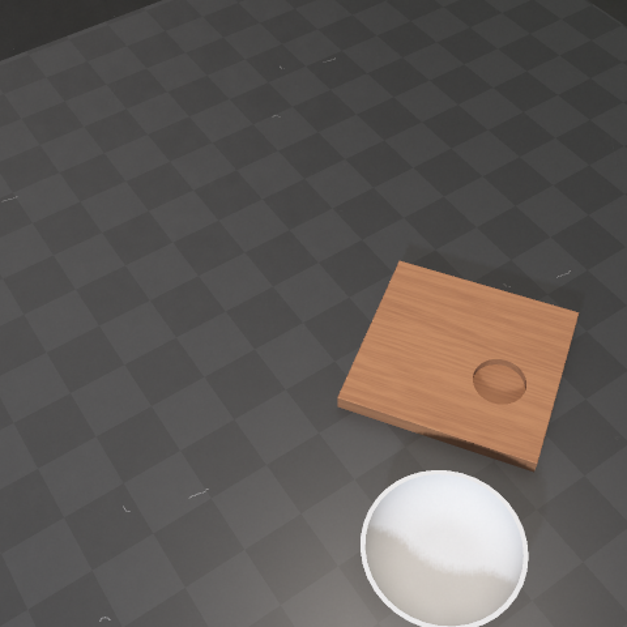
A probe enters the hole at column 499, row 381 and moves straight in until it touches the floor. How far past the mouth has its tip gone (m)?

0.007 m

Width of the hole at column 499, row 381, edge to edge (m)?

0.039 m

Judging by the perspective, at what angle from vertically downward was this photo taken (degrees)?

37°

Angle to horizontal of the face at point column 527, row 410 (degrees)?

0°

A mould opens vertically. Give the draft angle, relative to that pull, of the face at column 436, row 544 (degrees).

90°

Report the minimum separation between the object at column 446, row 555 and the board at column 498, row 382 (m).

0.035 m

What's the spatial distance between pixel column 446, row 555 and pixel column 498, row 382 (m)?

0.140 m

